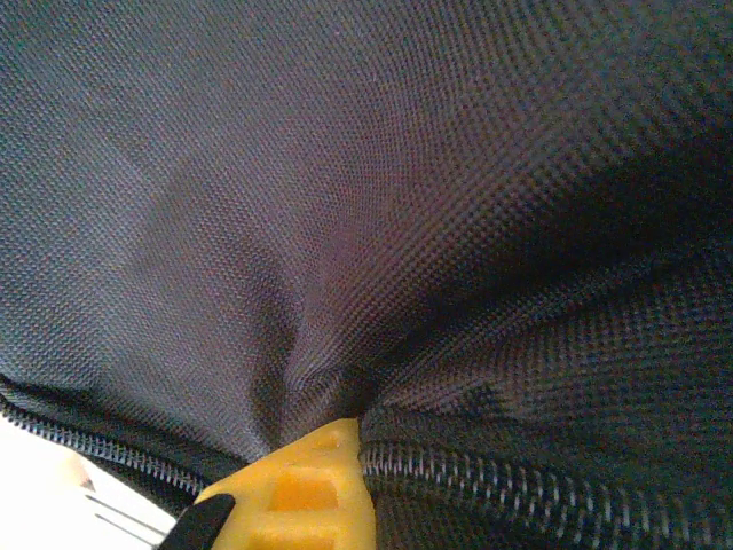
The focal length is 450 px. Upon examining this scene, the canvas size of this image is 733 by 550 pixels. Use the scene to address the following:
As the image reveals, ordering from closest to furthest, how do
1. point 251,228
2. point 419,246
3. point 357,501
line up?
1. point 357,501
2. point 419,246
3. point 251,228

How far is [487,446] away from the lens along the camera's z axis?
62 mm

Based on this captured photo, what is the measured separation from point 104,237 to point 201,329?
36 mm

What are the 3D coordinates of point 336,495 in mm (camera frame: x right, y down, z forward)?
(-4, 32, 67)

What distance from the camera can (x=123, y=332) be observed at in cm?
12.1

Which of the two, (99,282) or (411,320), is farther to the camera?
(99,282)

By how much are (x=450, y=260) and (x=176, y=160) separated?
0.235 feet

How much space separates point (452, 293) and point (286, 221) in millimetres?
43

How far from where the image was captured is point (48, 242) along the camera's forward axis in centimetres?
11.9

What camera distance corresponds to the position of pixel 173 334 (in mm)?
117

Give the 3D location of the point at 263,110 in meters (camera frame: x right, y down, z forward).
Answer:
(-0.023, -0.038, 0.102)

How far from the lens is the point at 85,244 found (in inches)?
4.68

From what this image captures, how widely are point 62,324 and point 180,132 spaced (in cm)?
6.2

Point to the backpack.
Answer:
(344,172)

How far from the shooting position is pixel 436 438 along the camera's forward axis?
6.7cm

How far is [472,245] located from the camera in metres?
0.081

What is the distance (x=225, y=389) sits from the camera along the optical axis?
116 mm

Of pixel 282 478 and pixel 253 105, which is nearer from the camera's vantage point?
pixel 282 478
